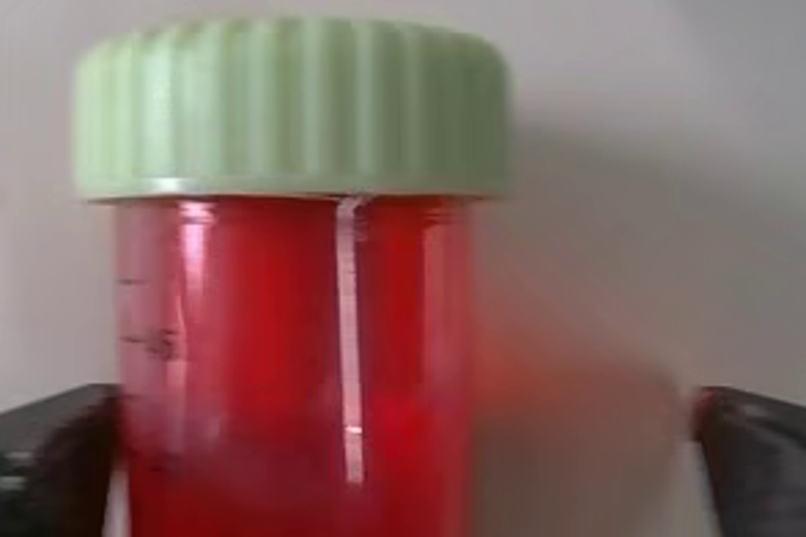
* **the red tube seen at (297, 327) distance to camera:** 8.6 centimeters
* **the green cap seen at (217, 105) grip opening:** 1.3 centimeters
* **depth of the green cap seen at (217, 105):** 8.1 centimeters
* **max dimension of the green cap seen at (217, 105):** 3.5 centimeters
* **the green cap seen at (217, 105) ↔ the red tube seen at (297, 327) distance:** 1.8 centimeters
